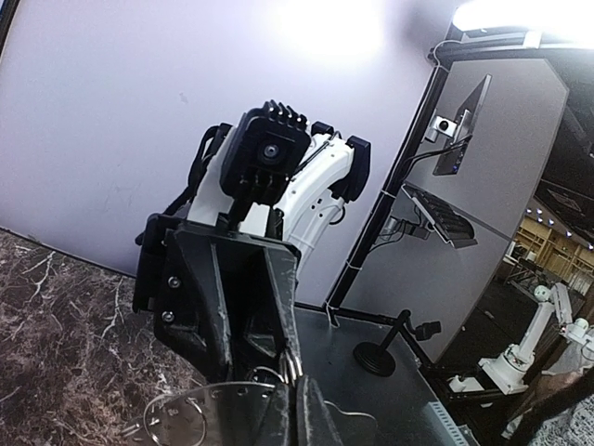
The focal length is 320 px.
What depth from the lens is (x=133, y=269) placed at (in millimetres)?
707

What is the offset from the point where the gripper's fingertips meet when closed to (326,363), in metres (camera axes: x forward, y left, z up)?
(0.535, -0.076, -0.240)

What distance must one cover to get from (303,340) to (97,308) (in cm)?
43.7

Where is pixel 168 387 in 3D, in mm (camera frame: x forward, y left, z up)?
(418, 184, -248)

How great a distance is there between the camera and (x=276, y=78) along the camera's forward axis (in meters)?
0.613

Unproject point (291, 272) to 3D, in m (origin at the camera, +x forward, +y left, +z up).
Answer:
(0.173, -0.001, -0.026)

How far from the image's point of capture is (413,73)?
65.5 centimetres

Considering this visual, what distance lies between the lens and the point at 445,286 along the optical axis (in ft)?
3.832

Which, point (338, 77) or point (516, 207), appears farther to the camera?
point (516, 207)

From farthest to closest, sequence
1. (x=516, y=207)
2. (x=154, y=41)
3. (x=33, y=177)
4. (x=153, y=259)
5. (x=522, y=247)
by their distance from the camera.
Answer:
(x=522, y=247), (x=516, y=207), (x=33, y=177), (x=154, y=41), (x=153, y=259)

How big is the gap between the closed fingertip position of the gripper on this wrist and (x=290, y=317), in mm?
51

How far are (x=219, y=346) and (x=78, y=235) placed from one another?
0.714 meters

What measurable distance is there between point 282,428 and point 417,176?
3.194ft

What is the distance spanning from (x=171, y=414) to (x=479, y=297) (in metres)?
1.517

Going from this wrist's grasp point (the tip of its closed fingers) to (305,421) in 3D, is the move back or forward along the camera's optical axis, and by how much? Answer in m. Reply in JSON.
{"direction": "back", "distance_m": 0.025}

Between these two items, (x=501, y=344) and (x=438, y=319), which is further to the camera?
(x=501, y=344)

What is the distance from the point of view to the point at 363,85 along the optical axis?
0.650 metres

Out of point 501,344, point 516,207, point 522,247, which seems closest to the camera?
point 516,207

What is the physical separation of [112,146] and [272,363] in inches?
25.07

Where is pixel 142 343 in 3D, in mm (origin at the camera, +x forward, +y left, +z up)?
(477, 250, -202)

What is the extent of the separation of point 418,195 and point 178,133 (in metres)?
0.544

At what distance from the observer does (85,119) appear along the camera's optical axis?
0.562 metres

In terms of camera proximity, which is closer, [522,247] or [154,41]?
[154,41]

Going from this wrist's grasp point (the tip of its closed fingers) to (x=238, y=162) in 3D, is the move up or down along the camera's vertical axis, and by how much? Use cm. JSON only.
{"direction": "up", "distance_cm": 8.5}

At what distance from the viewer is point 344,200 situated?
0.498 meters

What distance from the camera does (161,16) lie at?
51.8 cm

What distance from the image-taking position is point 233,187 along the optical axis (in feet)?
0.542
